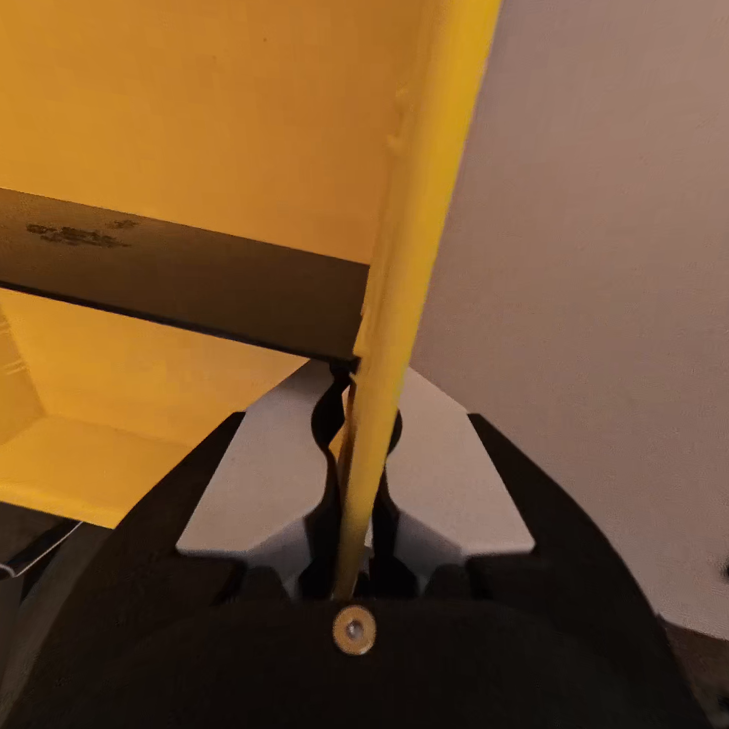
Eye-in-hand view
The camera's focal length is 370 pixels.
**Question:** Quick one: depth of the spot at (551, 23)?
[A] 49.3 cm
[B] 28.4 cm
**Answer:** [B]

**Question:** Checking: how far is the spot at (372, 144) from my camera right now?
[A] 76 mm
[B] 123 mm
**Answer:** [B]

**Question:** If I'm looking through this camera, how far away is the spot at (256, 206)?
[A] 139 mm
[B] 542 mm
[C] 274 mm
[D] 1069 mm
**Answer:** [A]

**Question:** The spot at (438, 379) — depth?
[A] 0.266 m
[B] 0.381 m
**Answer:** [B]

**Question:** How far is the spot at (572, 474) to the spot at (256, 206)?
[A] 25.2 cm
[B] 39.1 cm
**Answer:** [B]

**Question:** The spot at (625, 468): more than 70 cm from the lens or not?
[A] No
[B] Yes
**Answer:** [A]

